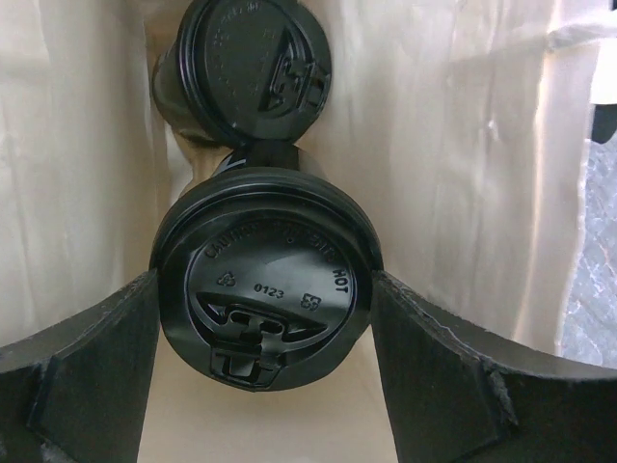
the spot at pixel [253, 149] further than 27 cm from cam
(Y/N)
N
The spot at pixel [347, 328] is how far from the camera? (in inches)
approximately 6.0 in
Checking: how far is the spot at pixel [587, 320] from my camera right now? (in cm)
approximately 55.4 cm
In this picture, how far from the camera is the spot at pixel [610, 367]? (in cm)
approximately 58.9 cm
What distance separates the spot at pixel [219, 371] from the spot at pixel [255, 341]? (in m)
approximately 0.019 m
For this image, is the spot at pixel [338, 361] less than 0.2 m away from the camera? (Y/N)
Y
